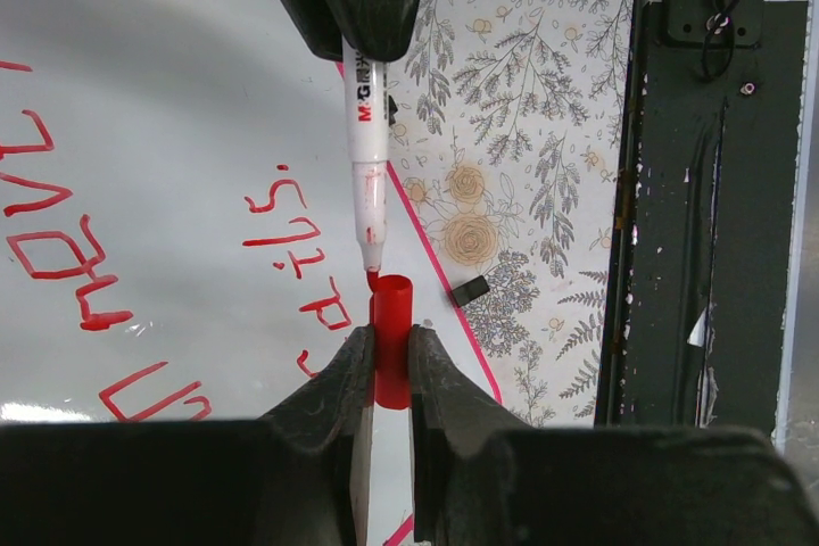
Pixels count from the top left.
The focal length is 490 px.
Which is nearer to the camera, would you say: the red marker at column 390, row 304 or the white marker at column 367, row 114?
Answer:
The white marker
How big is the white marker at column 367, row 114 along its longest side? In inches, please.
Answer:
2.1 inches
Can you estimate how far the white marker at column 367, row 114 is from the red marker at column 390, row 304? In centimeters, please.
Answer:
5.0 centimeters
